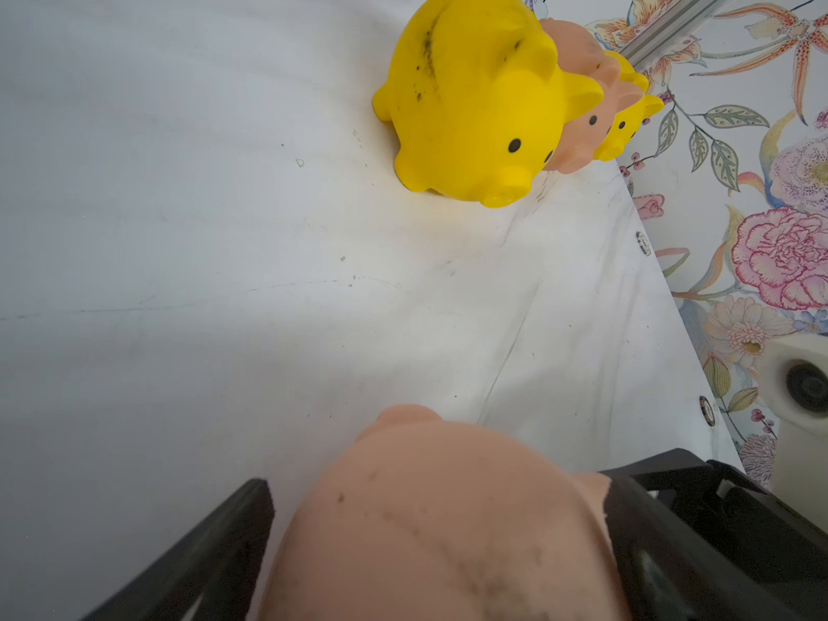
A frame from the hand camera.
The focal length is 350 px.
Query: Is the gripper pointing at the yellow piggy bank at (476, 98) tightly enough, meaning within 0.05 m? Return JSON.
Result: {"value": false}
